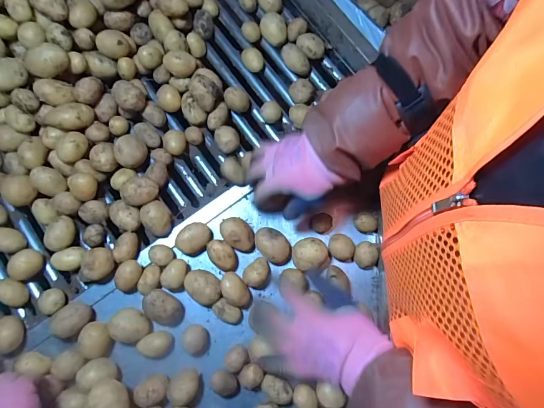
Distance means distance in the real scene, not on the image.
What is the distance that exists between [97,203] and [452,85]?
48.0 centimetres

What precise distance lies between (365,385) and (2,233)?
527 mm

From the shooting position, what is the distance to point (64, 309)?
47.5cm

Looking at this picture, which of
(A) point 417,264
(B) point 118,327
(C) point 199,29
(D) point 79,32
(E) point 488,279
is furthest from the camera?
(C) point 199,29

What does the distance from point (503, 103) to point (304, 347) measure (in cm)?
33.2

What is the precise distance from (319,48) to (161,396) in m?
0.58

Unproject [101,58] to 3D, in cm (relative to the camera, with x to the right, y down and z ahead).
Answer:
(-26.5, -22.6, 54.1)

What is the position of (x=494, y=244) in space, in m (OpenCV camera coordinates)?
(0.127, 0.023, 0.198)

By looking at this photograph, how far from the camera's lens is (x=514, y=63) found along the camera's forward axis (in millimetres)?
201

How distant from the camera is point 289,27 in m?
0.60

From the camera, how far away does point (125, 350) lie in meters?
0.51

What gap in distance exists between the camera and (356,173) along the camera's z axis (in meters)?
0.40

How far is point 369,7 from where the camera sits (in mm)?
762

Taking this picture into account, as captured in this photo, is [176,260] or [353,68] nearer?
[176,260]

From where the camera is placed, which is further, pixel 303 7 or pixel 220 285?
pixel 303 7

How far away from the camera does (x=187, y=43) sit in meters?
0.57

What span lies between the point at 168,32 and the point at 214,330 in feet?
1.59

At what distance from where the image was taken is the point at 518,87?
7.62 inches

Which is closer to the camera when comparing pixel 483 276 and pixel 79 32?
pixel 483 276

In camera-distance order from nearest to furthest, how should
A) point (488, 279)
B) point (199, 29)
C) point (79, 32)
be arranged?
1. point (488, 279)
2. point (79, 32)
3. point (199, 29)

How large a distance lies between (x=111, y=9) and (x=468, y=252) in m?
0.60

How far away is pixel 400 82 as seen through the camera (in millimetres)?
389

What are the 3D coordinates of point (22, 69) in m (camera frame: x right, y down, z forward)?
(-0.357, -0.192, 0.496)
